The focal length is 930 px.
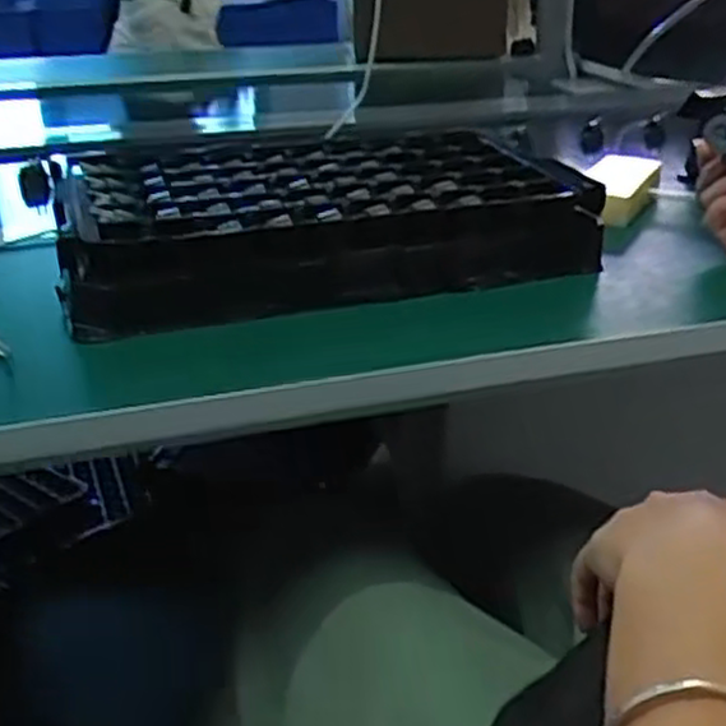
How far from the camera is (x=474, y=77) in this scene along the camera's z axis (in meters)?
1.58

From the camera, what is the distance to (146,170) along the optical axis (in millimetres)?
679

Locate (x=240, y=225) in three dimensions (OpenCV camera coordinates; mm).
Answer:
(-77, -87, 585)

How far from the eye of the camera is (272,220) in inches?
23.43

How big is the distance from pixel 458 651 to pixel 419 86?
1234 millimetres

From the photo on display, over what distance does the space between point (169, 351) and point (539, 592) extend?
0.33m

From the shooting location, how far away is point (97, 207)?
60.3 centimetres

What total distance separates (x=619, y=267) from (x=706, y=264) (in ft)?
0.21

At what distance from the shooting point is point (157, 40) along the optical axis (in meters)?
2.05

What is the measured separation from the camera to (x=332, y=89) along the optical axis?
148.7 cm

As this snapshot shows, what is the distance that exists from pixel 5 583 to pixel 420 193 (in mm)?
995

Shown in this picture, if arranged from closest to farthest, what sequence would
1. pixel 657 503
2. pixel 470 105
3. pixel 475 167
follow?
pixel 657 503 < pixel 475 167 < pixel 470 105

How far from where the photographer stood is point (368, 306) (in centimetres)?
60.5

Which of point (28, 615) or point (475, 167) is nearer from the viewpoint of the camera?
point (475, 167)

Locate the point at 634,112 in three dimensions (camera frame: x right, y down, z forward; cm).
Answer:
(35.4, -32.6, 119.4)

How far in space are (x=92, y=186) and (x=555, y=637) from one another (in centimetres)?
45.3

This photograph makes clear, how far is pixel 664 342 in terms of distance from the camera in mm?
570

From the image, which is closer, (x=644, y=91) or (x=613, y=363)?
(x=613, y=363)

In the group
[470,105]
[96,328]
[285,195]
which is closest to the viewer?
[96,328]

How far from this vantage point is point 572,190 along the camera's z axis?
65.0cm

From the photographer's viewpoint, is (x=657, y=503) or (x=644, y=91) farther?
(x=644, y=91)

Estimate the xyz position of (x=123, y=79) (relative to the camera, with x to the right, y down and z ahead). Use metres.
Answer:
(-0.357, -0.421, 1.375)

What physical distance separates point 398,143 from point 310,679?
1.424ft
